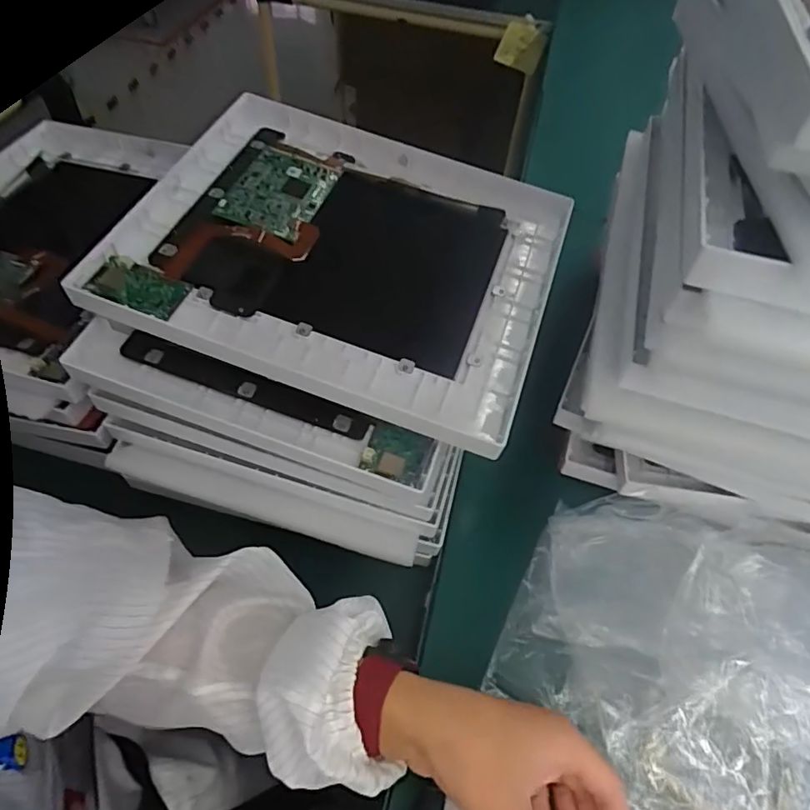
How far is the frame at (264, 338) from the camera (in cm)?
43.7
